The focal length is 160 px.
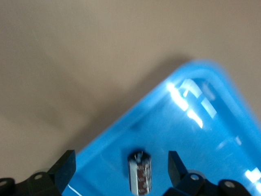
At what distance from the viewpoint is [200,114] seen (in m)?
0.203

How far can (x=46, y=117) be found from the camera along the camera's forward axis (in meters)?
0.194

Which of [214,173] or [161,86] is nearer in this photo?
[161,86]

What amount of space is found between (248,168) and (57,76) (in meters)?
0.289

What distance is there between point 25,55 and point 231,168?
0.307 meters

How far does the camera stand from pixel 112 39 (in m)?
0.178

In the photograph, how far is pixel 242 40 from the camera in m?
0.188

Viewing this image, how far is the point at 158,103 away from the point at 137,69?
4.9 cm

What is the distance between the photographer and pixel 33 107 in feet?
0.622

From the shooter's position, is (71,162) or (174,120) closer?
(71,162)

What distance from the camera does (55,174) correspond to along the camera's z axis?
0.115 metres

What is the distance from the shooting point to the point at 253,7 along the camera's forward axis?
0.181 m

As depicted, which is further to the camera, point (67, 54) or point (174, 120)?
point (174, 120)

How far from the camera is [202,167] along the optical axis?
22.3 centimetres

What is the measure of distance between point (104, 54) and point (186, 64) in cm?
9.9

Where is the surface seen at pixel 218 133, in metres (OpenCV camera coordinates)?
(0.117, 0.046, 0.212)

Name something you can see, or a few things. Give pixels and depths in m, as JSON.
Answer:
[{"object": "dark electrolytic capacitor", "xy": [140, 173], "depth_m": 0.190}, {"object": "tray floor", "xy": [196, 135], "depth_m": 0.210}]

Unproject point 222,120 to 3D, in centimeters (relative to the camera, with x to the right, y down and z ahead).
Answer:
(11.8, 2.7, 20.4)
